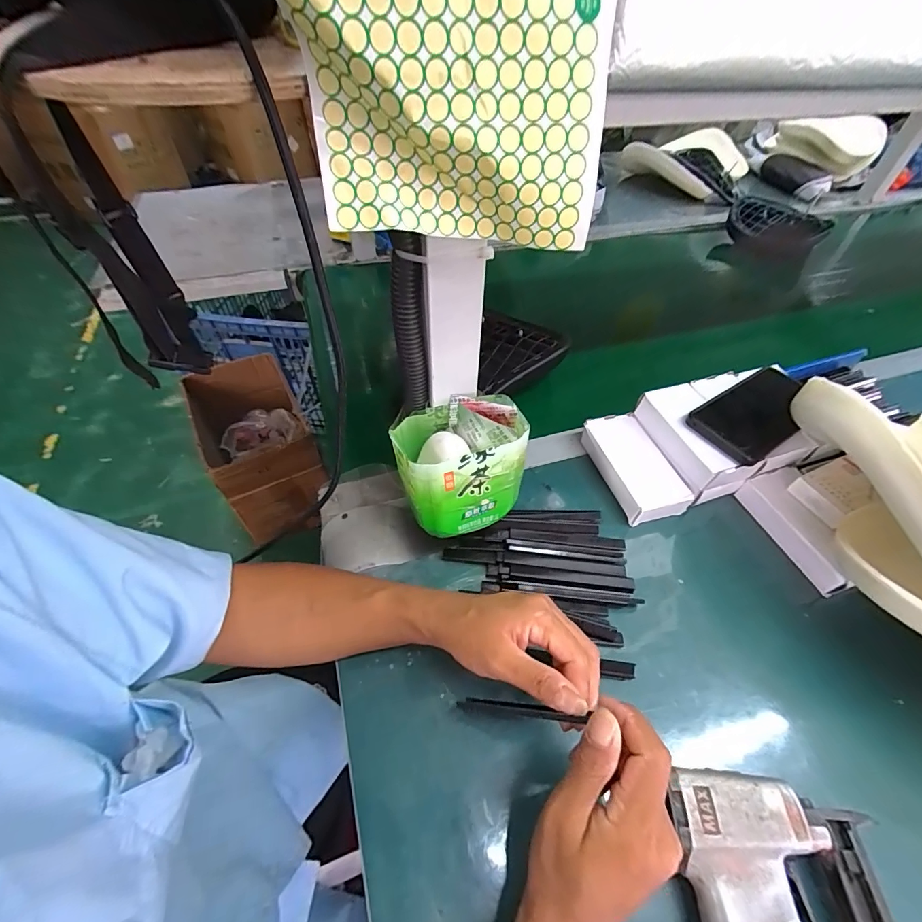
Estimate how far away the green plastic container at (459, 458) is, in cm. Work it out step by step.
Opposite edges: (457, 396), (457, 536)
Physical size ≈ 12.2 cm
Apparent size = 536 - 396 = 140 px
Focal length ≈ 410 px
Depth = focal length × physical size / apparent size = 410 × 12.2 / 140 = 35.7 cm
